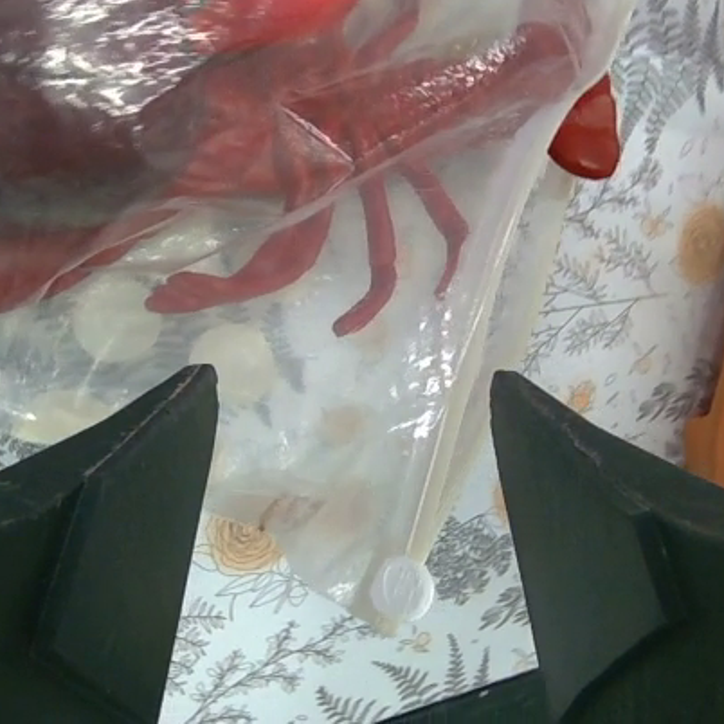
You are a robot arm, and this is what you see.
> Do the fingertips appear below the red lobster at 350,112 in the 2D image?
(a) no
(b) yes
(b)
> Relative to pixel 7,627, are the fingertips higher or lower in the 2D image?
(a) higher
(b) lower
(a)
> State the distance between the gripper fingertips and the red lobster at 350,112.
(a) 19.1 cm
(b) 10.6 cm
(b)
